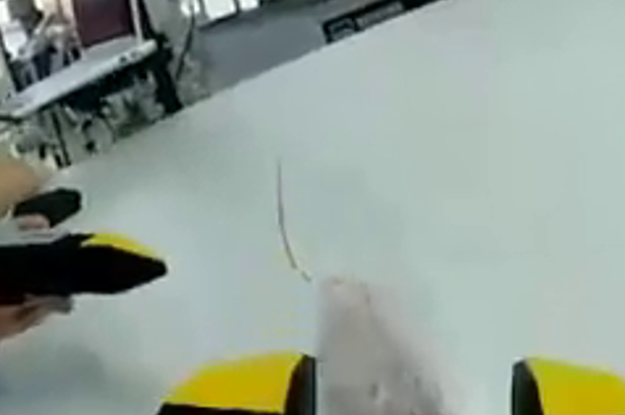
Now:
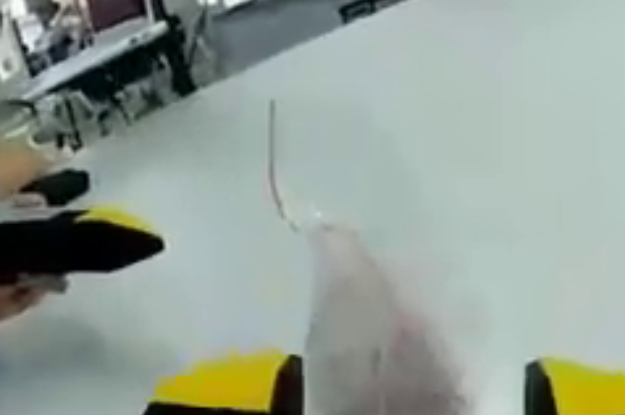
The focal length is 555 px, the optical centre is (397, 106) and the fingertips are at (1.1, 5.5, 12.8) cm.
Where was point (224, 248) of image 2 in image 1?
[219, 268]
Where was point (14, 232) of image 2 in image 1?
[20, 254]
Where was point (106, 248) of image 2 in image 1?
[109, 270]
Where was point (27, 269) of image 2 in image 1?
[33, 290]
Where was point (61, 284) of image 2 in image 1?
[66, 305]
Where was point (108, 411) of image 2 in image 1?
out of view
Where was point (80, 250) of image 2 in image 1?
[84, 272]
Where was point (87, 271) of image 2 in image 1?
[92, 293]
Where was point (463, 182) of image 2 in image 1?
[448, 207]
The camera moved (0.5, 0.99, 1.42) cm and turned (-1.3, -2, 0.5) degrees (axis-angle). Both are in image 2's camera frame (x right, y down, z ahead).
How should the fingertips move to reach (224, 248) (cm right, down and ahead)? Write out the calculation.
Match in image 1: (219, 268)
Lens distortion: too large to triangulate
Depth by eye ≈ 34.0 cm
Right of the camera ≈ -11.2 cm
Down from the camera ≈ 9.2 cm
Offset = (right, down, depth) - fingertips = (-11.2, 9.2, 34.0) - (1.1, 5.5, 12.8) = (-12.3, 3.7, 21.2) cm
Between the fingers? no
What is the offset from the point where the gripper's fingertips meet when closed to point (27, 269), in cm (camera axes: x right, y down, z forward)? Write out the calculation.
Match in image 1: (33, 290)
Lens distortion: too large to triangulate
Depth by eye ≈ 24.1 cm
Right of the camera ≈ -19.9 cm
Down from the camera ≈ 8.8 cm
Offset = (right, down, depth) - fingertips = (-19.9, 8.8, 24.1) - (1.1, 5.5, 12.8) = (-21.0, 3.3, 11.3) cm
Between the fingers? no
